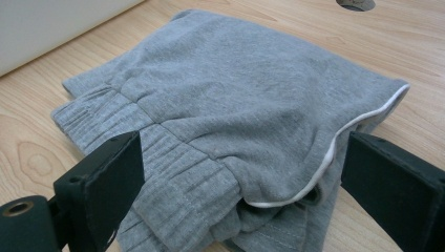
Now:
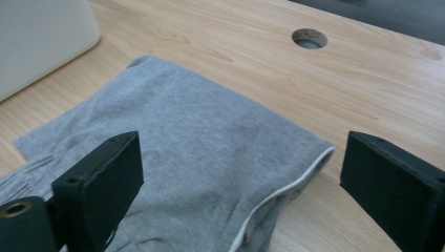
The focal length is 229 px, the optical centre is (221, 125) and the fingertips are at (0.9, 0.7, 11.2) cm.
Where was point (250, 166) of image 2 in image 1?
[322, 98]
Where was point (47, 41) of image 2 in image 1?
out of view
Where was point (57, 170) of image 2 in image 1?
[117, 97]
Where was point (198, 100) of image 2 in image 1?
[258, 39]
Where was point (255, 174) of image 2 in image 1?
[328, 106]
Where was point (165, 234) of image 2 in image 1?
[245, 151]
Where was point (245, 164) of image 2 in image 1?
[317, 95]
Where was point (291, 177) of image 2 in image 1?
[374, 104]
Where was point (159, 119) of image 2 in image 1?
[212, 61]
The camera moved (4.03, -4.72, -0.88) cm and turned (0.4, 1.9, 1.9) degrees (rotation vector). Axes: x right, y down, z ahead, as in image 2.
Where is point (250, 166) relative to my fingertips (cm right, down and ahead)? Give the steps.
Match in image 1: (322, 98)
Lens distortion: small
Without the rotation = (322, 98) rotated by (-0.4, -1.9, -1.9) degrees = (312, 97)
Parallax in y = 97 − 166 = -69 px
Pixels from centre = 97 − 125 = -28 px
Depth = (focal length × move down − pixels from centre × move ahead) ÷ parallax = (229 × (-4.72) − (-28) × (-0.88)) ÷ (-69) = (-1080.88 − 24.64) ÷ (-69) = -1105.52 ÷ (-69) = 16.0 cm
Right of the camera = (x − centre x) × depth ÷ focal length = (250 − 221) × 16.0 ÷ 229 = 2.0 cm
Down from the camera = (y − centre y) × depth ÷ focal length = (166 − 125) × 16.0 ÷ 229 = 2.9 cm
Offset = (right, down, depth) − fingertips = (2.0, 2.9, 16.0) − (0.9, 0.7, 11.2) = (1.1, 2.2, 4.8) cm
Would the fingertips close on that exact spot? no
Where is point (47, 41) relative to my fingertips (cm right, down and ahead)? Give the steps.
Match in image 1: out of view, so can't triangulate
Depth ≈ 25.4 cm
Right of the camera ≈ -19.6 cm
Down from the camera ≈ -9.5 cm
Offset = (right, down, depth) − fingertips = (-19.6, -9.5, 25.4) − (0.9, 0.7, 11.2) = (-20.5, -10.2, 14.2) cm
Would the fingertips close on that exact spot? no
